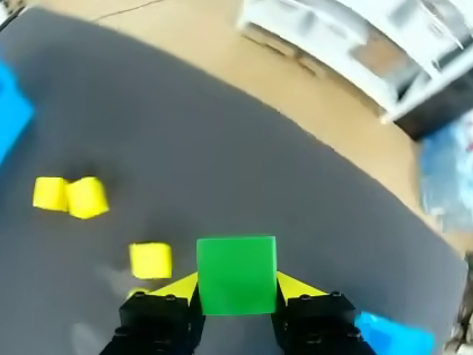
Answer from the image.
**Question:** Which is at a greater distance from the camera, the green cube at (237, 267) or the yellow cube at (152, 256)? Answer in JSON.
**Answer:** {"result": "yellow cube"}

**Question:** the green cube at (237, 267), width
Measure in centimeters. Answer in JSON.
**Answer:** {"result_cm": 4.0}

